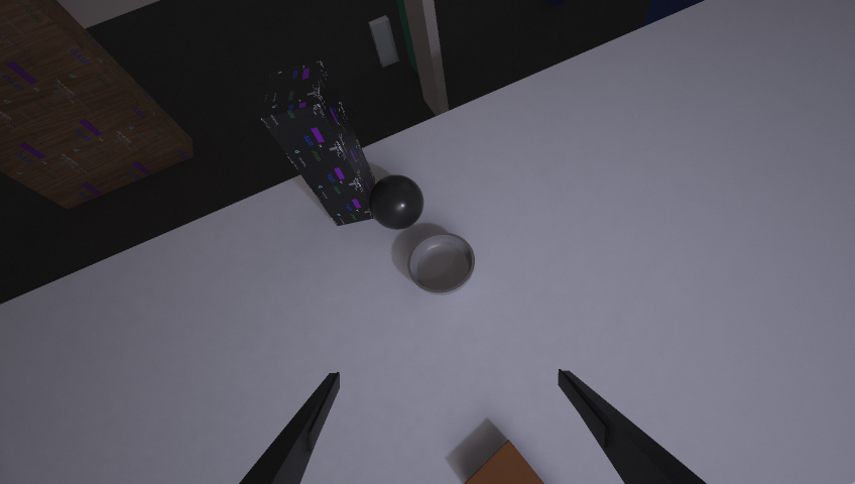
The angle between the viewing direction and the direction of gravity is 33 deg.
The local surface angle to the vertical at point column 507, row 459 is 90 deg.
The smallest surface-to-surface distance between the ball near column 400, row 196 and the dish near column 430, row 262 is 2.5 centimetres.
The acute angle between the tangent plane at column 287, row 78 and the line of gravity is 90 deg.
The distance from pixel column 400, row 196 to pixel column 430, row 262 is 8.4 centimetres.
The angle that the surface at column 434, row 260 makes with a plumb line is 90 deg.
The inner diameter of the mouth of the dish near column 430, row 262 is 6.9 centimetres.
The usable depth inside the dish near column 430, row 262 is 1.6 centimetres.
